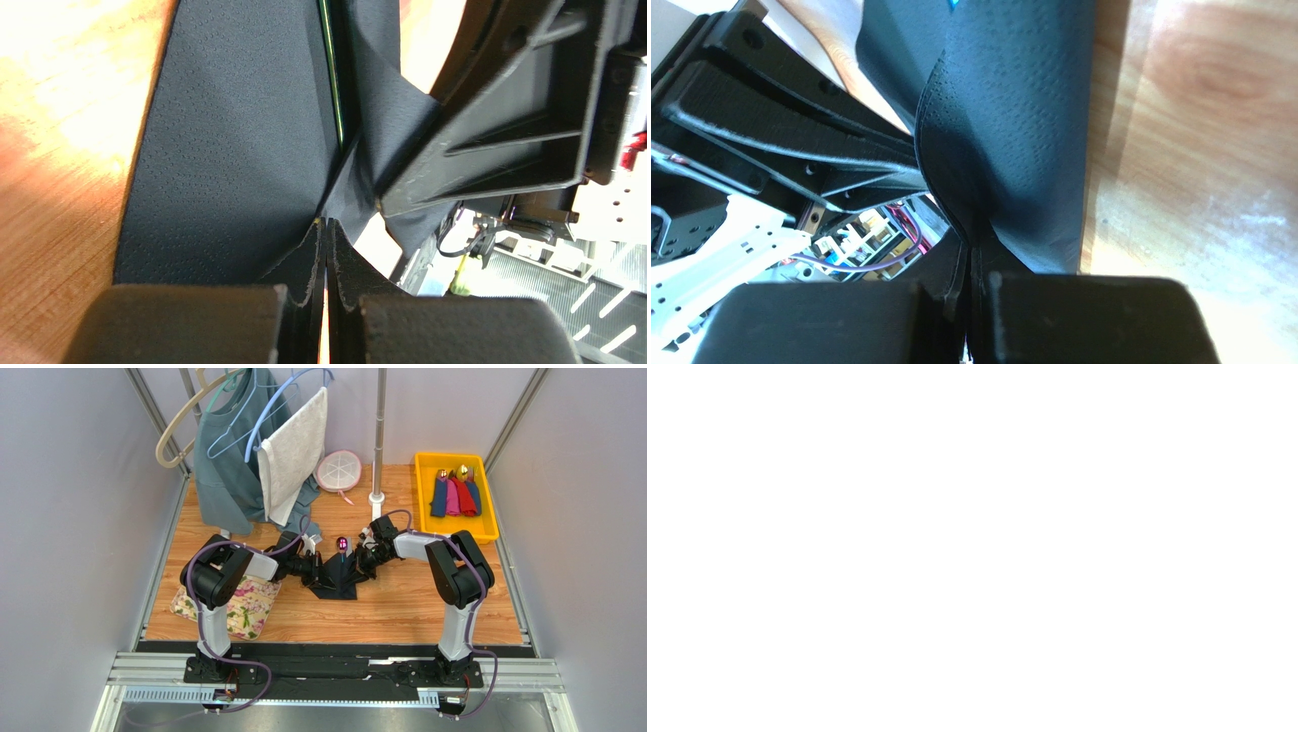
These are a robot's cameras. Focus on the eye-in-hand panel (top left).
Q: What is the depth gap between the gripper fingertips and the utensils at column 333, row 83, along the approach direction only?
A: About 2.8 cm
